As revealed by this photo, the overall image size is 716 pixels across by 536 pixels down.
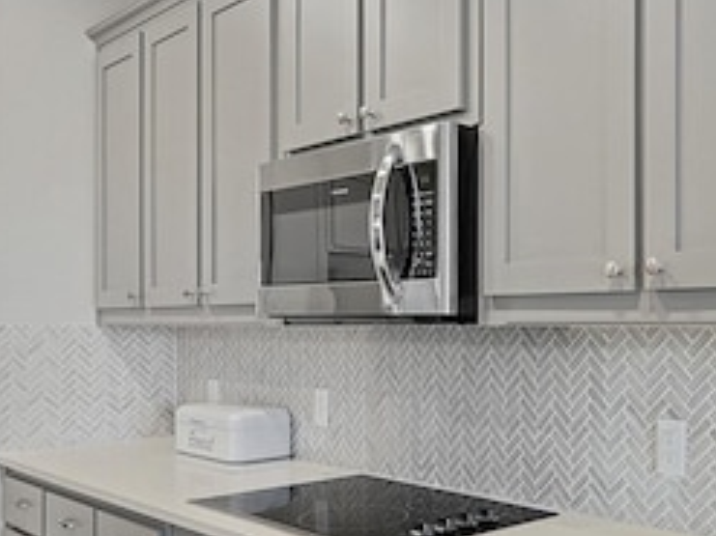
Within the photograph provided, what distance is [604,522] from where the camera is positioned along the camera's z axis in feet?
6.85

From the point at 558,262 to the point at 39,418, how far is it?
2377 mm

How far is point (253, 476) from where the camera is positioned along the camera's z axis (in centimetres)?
288

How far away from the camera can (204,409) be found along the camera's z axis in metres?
3.27

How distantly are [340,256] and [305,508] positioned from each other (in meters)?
0.60

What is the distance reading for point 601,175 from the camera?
1.78 m

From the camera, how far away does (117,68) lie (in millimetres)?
3660

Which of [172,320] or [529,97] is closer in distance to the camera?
[529,97]

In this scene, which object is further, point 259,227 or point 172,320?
point 172,320

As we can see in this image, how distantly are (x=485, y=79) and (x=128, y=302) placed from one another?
1.85 metres

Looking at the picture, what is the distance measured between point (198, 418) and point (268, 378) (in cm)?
27

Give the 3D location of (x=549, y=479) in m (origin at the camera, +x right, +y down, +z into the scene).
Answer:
(0.45, 0.50, 2.27)

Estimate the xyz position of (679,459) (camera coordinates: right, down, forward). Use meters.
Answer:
(0.67, 0.40, 1.97)

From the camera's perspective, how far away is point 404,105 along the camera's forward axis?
2.24 meters

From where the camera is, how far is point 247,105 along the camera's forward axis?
2.90 metres

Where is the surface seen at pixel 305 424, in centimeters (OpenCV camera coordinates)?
(-16, 50, 318)

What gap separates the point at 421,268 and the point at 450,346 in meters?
0.56

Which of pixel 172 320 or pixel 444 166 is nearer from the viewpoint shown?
pixel 444 166

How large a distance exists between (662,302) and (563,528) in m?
0.64

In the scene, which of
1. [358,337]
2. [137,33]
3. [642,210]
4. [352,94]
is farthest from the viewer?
[137,33]

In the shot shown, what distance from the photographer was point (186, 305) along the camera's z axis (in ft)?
10.5

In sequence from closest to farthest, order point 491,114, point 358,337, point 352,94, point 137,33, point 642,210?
point 642,210, point 491,114, point 352,94, point 358,337, point 137,33

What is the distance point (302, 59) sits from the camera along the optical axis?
2.63 m
